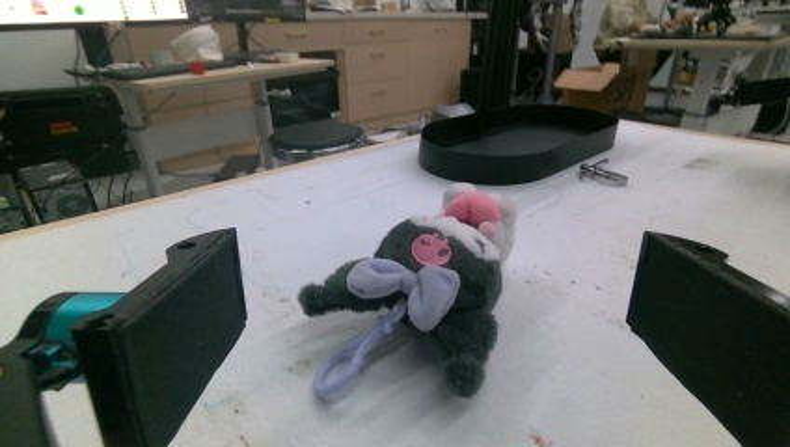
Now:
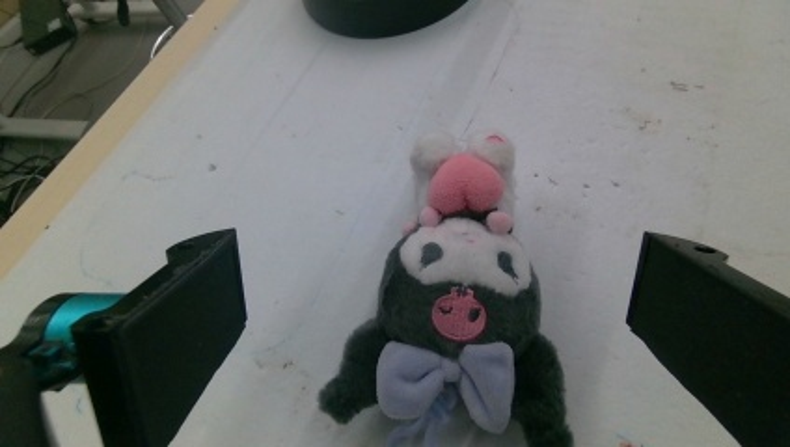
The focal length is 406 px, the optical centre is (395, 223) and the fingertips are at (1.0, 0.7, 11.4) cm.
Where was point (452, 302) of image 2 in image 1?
[431, 240]
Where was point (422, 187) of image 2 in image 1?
[444, 206]
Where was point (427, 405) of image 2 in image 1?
[384, 291]
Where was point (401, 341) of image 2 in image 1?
[382, 257]
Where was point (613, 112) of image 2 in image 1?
[613, 254]
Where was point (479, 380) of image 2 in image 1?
[426, 284]
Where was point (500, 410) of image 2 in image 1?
[432, 306]
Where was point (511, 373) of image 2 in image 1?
[453, 290]
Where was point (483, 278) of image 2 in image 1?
[459, 236]
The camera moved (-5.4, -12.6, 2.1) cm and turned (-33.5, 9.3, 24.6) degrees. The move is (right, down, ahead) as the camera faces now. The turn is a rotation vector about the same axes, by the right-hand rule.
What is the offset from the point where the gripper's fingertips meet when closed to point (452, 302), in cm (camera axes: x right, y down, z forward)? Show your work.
Same point in image 1: (431, 240)
Lens distortion: small
Corrected for the turn = (431, 240) rotated by (33.5, -9.3, -24.6) degrees = (312, -19)
Shift in y = -19 - 302 = -321 px
Pixels from centre = -19 - 223 = -242 px
Depth = (focal length * move down - pixels from centre * move ahead) / shift = (406 * (-12.6) - (-242) * 2.1) / (-321) = (-5115.6 - (-508.2)) / (-321) = -4607.4 / (-321) = 14.4 cm
Right of the camera = (x - centre x) * depth / focal length = (452 - 395) * 14.4 / 406 = 2.0 cm
Down from the camera = (y - centre y) * depth / focal length = (302 - 223) * 14.4 / 406 = 2.8 cm
From the fingertips = (right, down, depth) - fingertips = (2.0, 2.8, 14.4) - (1.0, 0.7, 11.4) = (1.0, 2.1, 3.0) cm
Between the fingers? no
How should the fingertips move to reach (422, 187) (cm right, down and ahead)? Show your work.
Same point in image 1: (444, 206)
Lens distortion: small
Corrected for the turn = (444, 206) rotated by (33.5, -9.3, -24.6) degrees = (307, -71)
Shift in y = -71 - 187 = -258 px
Pixels from centre = -71 - 223 = -294 px
Depth = (focal length * move down - pixels from centre * move ahead) / shift = (406 * (-12.6) - (-294) * 2.1) / (-258) = (-5115.6 - (-617.4)) / (-258) = -4498.2 / (-258) = 17.4 cm
Right of the camera = (x - centre x) * depth / focal length = (422 - 395) * 17.4 / 406 = 1.2 cm
Down from the camera = (y - centre y) * depth / focal length = (187 - 223) * 17.4 / 406 = -1.5 cm
From the fingertips = (right, down, depth) - fingertips = (1.2, -1.5, 17.4) - (1.0, 0.7, 11.4) = (0.2, -2.2, 6.0) cm
Between the fingers? no
